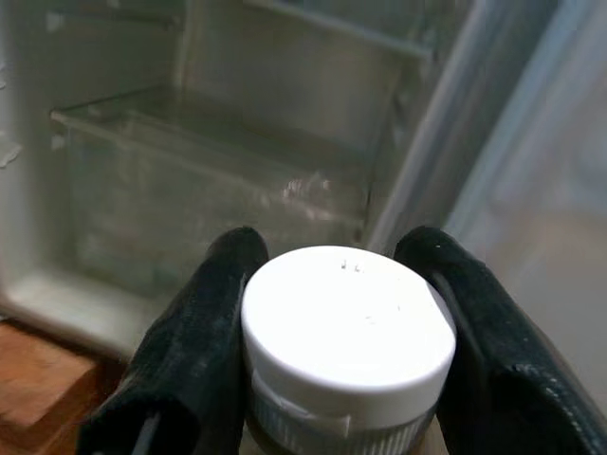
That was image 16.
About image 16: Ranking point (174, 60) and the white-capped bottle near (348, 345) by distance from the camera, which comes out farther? point (174, 60)
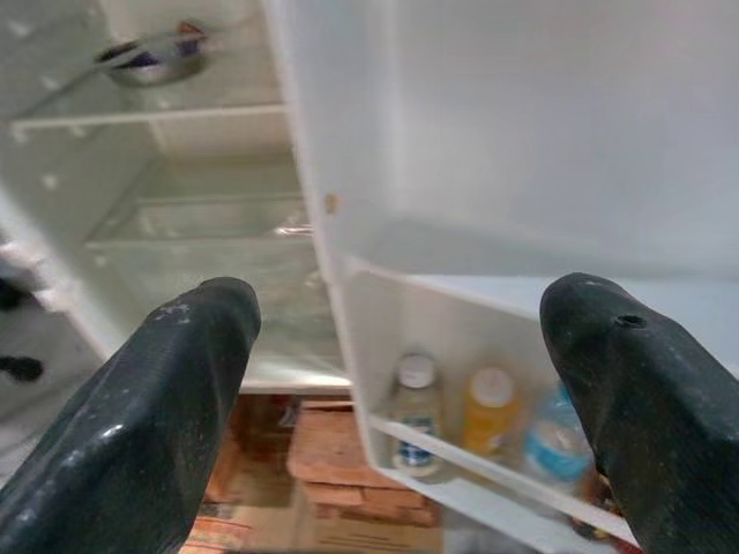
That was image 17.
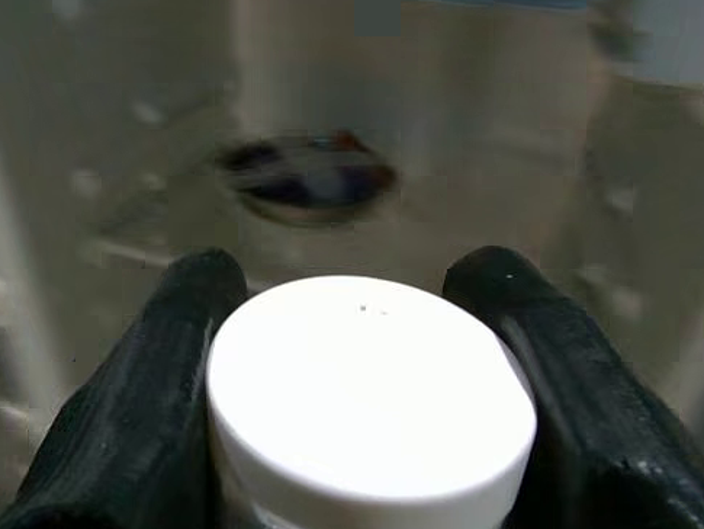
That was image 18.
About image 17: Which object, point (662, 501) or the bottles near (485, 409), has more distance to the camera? the bottles near (485, 409)
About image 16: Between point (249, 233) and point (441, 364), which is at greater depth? point (249, 233)
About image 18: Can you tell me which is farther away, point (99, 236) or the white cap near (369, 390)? point (99, 236)
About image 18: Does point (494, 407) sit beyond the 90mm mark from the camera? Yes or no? no
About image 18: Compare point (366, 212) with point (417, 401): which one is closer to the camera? point (417, 401)
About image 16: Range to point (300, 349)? roughly 59mm
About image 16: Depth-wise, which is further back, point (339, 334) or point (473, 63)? point (473, 63)
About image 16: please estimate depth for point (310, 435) roughly 58mm
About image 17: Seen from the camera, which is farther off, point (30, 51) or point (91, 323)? point (91, 323)
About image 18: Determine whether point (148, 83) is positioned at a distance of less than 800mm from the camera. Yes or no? yes
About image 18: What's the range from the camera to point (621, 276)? roughly 387mm
